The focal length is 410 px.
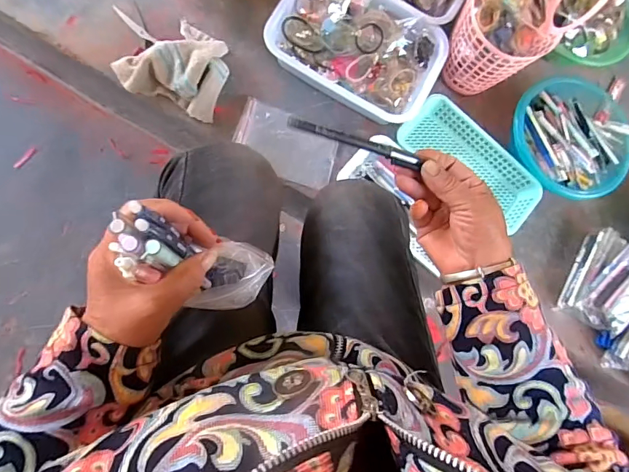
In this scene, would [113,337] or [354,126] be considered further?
[354,126]

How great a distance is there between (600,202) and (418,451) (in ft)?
2.65

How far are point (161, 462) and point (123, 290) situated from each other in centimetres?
11.3

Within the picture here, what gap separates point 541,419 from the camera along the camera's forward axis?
320mm

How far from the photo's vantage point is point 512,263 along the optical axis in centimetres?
34.8

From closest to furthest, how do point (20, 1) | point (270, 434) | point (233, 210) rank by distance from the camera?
point (270, 434)
point (233, 210)
point (20, 1)

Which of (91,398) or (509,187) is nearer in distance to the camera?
(91,398)

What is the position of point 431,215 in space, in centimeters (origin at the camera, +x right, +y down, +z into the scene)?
(10.9, -1.9, 38.2)

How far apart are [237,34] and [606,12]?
72.6 centimetres

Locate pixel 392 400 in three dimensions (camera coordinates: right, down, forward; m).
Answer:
(0.042, 0.089, 0.220)

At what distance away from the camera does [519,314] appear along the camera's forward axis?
1.087 ft

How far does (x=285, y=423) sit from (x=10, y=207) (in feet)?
2.64

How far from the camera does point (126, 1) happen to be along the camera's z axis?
71.2 centimetres

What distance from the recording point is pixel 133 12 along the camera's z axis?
2.327ft

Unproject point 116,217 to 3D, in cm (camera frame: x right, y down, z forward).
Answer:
(-12.0, -1.1, 24.8)

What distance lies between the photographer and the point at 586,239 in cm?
76.1

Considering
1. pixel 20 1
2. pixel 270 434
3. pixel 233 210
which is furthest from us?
pixel 20 1

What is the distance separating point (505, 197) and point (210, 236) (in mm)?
654

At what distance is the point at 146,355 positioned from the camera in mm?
294

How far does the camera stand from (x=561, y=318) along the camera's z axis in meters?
0.74

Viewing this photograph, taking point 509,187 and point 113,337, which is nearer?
point 113,337

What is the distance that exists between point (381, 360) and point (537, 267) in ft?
1.68

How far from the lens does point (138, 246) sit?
24.6cm
